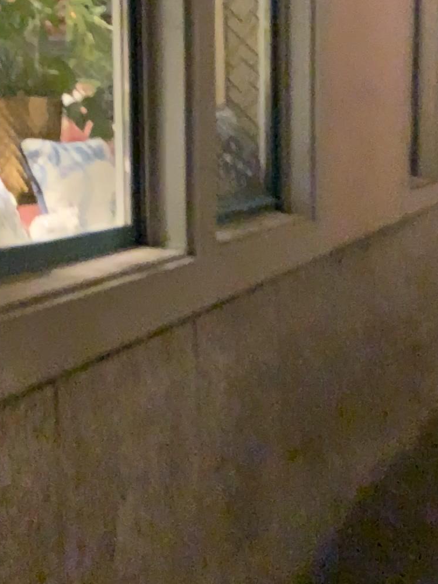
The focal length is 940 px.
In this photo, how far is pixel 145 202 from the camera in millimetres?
2373

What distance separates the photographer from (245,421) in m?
2.70

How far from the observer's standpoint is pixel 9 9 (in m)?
2.45

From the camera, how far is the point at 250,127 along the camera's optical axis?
3149mm

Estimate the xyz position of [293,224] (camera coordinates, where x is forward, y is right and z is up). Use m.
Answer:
(3.06, 0.25, 0.22)

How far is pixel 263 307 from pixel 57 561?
118 centimetres

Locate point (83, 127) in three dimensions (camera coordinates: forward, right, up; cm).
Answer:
(289, -42, 51)

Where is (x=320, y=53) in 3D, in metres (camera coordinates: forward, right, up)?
(3.29, 0.36, 0.85)

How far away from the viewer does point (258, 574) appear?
281 centimetres

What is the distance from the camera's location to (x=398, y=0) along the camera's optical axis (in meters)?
4.31

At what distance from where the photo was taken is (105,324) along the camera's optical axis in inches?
77.1

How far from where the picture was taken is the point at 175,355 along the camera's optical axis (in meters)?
2.27

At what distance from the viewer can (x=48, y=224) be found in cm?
219

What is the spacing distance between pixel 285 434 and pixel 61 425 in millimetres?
1322
